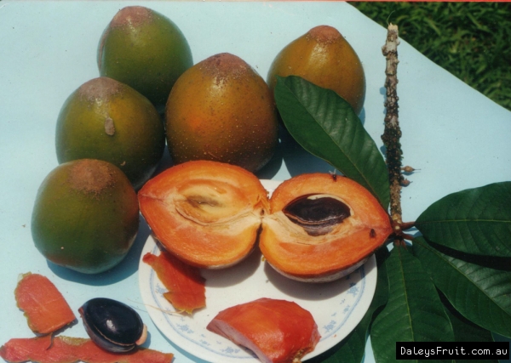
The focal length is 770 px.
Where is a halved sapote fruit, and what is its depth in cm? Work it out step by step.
Pixel: (204, 212)
Opposite edges: (138, 196), (259, 222)
Apparent span = √((259 − 138)² + (222 − 196)²) = 124 px
Actual span ≈ 9.9 cm
Depth = focal length × actual span ÷ apparent span = 770 × 9.9 ÷ 124 = 61.5 cm
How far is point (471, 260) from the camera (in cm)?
59.5
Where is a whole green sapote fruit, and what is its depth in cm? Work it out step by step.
Pixel: (221, 115)
Opposite edges: (175, 82), (273, 151)
Apparent span = √((273 − 175)² + (151 − 82)²) = 120 px
Actual span ≈ 10.0 cm
Depth = focal length × actual span ÷ apparent span = 770 × 10.0 ÷ 120 = 64.2 cm
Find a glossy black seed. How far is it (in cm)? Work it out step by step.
Pixel: (317, 213)
Opposite edges: (283, 211), (350, 214)
Apparent span = √((350 − 283)² + (214 − 211)²) = 67 px
Actual span ≈ 5.3 cm
Depth = focal length × actual span ÷ apparent span = 770 × 5.3 ÷ 67 = 60.9 cm
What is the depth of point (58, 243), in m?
0.59
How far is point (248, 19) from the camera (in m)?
0.90
